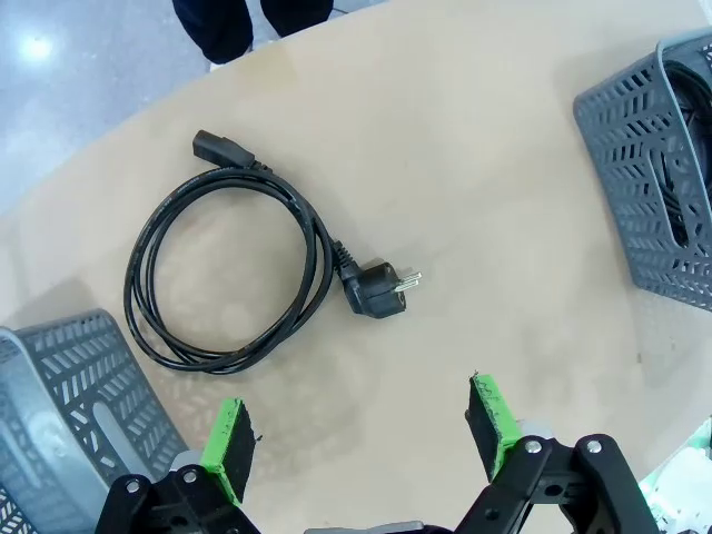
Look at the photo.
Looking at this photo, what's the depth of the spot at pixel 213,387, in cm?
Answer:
30.1 cm
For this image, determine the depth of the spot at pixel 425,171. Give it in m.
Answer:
0.299 m
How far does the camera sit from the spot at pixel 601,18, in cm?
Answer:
29.8 cm
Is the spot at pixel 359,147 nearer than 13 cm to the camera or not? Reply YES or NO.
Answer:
NO
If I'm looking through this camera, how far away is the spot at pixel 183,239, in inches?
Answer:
11.3 in
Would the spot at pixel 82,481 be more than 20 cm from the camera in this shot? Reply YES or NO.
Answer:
YES
